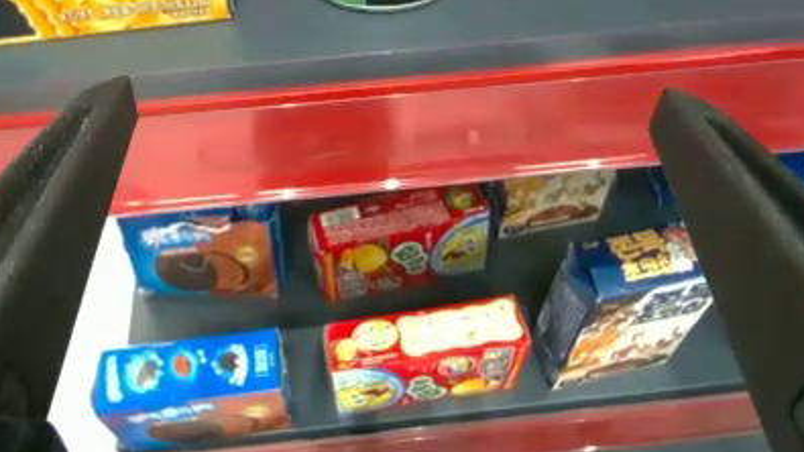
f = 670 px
Question: To move the red shelf lip off the picture by the shortest route, should it be slid right or left?
Answer: Right

Question: If someone looks at a mirrored copy of this photo, which side, left or right, should they search for the red shelf lip?
Answer: Left

